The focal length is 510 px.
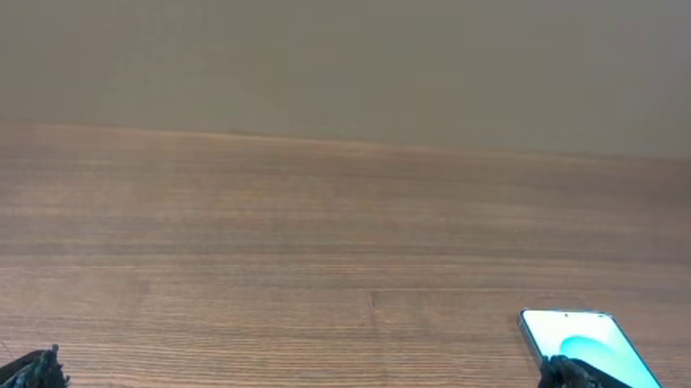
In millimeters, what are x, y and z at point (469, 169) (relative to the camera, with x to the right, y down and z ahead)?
(143, -28, 608)

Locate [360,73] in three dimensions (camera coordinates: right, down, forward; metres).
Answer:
(0.017, -0.141, 0.604)

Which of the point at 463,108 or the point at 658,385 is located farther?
the point at 463,108

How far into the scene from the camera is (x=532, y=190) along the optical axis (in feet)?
1.890

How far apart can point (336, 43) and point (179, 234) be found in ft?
0.947

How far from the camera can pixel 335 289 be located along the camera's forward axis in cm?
39.0

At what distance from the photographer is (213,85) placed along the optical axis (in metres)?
0.594

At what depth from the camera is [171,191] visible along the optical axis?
0.487 m

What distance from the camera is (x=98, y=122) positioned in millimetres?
602

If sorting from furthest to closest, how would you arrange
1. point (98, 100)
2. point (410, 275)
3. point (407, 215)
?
point (98, 100), point (407, 215), point (410, 275)

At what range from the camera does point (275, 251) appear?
1.391 ft

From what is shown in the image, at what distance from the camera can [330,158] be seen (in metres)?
0.593

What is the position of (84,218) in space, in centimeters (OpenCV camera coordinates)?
(-22.9, 2.1, 43.3)

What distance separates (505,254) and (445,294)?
3.53 inches

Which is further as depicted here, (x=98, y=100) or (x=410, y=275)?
(x=98, y=100)

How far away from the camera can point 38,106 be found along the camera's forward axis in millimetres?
586

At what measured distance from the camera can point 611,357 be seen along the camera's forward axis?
0.350m

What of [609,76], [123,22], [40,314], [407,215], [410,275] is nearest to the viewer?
[40,314]

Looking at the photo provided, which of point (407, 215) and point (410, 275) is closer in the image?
point (410, 275)

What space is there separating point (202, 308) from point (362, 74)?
1.162 feet

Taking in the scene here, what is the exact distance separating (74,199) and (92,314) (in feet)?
0.534

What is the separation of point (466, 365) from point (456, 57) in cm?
38.3

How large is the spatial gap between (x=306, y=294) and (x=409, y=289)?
0.081 metres
